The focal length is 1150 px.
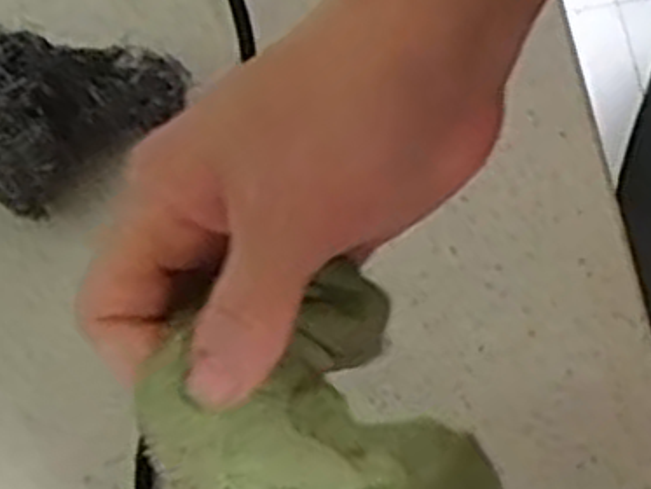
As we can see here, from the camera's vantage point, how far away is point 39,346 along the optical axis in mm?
486

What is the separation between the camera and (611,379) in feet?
1.489

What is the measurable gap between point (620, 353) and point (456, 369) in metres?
0.067

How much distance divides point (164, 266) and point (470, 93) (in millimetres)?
92

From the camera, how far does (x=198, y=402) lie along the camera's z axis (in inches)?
11.97

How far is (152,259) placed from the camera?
1.009 ft

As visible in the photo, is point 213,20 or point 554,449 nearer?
point 554,449

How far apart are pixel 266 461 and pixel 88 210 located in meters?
0.224

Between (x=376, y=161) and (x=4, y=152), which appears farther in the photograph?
(x=4, y=152)

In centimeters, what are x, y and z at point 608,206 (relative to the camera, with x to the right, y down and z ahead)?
(12.0, -1.6, 48.2)

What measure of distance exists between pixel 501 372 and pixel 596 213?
0.267 ft

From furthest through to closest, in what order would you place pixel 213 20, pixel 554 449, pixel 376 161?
pixel 213 20, pixel 554 449, pixel 376 161

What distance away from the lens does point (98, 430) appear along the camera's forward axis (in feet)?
1.549

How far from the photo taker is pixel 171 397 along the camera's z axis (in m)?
0.303

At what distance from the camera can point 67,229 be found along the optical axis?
50.2 cm

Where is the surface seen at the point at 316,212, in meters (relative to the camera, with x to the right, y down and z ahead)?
(-0.002, -0.008, 0.280)

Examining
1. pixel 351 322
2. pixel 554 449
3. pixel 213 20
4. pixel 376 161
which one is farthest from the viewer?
pixel 213 20

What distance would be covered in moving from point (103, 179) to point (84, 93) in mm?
36

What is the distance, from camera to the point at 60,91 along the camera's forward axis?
48.1 cm

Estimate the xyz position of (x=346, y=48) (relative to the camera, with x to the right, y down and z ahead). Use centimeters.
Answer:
(0.5, -4.8, 28.5)

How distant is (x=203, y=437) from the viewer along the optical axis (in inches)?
11.88

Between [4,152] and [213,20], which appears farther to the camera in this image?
[213,20]

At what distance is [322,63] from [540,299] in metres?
0.214
